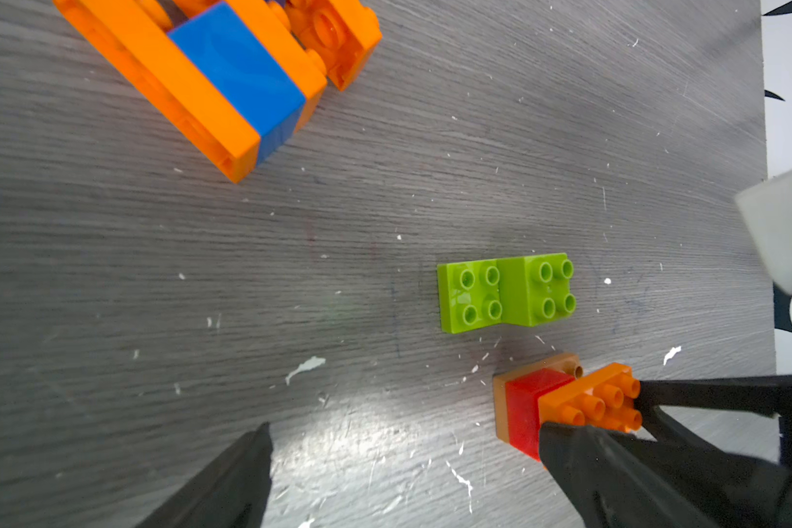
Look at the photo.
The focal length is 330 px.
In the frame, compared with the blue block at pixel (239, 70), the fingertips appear lower.
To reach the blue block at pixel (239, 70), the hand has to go left.
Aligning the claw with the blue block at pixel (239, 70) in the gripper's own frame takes 5.1cm to the left and 9.3cm up.
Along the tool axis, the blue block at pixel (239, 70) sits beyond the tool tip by 4.6cm.
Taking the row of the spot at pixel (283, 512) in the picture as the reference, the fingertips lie above it.
